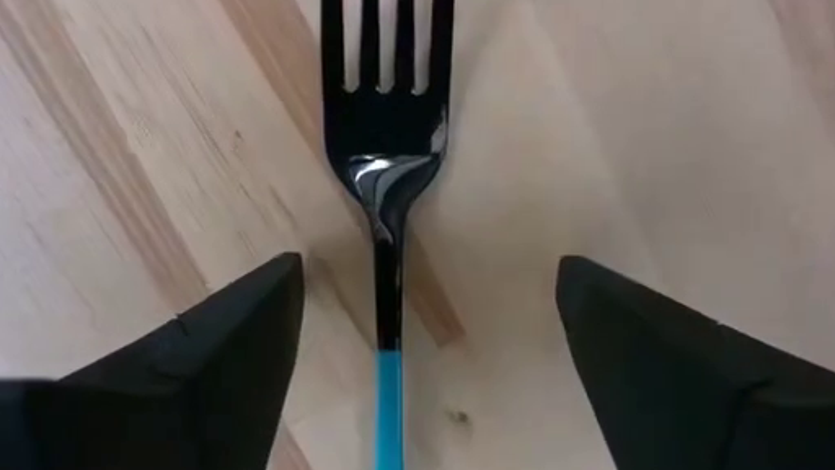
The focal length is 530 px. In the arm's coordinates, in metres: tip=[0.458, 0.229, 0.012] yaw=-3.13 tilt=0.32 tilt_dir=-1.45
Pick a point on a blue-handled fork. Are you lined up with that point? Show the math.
Blue-handled fork: at (387, 203)
Going straight down, the gripper lands at: (439, 278)
Gap right in the image ≈ -0.011 m
Gap up in the image ≈ 0.016 m
Image right, in the arm's axes = (cos(yaw), sin(yaw)) = (cos(-3.13), sin(-3.13)) = (-1.000, -0.012)
Image up, in the arm's axes = (-sin(yaw), cos(yaw)) = (0.012, -1.000)
Move = gap right × image right + gap up × image up = -0.011 × (-1.000, -0.012) + 0.016 × (0.012, -1.000) = (0.011, -0.016) m
Target = tip + move = (0.458, 0.229) + (0.011, -0.016) = (0.469, 0.213) m
Length of the move = √(0.011² + (-0.016)²) = 0.019 m
Lined up (within 0.02 m)? 0.019 < 0.02, so yes
